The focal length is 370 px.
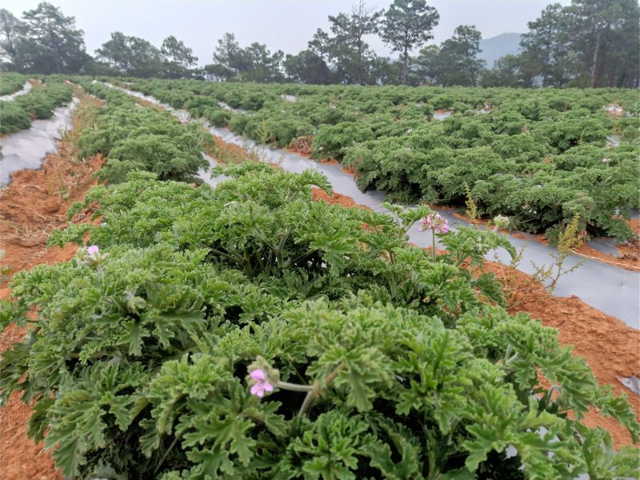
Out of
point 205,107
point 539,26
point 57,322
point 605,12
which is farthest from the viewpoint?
point 539,26

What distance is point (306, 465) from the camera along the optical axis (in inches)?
45.0

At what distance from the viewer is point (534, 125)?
26.9 ft

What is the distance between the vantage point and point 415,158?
5398 mm

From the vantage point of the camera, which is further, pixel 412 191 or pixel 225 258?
pixel 412 191

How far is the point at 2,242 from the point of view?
4.86 meters

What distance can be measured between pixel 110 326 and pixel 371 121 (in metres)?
9.33

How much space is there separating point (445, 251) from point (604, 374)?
176cm

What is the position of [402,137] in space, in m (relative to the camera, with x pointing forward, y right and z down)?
(6.74, 1.52, -1.89)

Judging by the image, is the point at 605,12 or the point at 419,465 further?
the point at 605,12

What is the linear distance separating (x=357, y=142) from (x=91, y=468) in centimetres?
729

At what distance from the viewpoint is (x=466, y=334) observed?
5.27 feet

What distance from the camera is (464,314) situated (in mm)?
1771

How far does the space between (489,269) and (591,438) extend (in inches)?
112

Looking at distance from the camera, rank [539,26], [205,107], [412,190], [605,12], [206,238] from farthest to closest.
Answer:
[539,26] > [605,12] > [205,107] > [412,190] > [206,238]

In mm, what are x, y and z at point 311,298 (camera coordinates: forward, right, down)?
(2035, -47, 327)

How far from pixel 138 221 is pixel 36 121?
1371 centimetres

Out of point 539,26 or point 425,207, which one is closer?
point 425,207

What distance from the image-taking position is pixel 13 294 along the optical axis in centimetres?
193

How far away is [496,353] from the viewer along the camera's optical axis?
1.65 metres

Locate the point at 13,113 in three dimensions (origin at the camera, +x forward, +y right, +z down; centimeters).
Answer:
(1001, -839, -347)

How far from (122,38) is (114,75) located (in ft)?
42.8

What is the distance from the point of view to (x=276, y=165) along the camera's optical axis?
23.7 ft
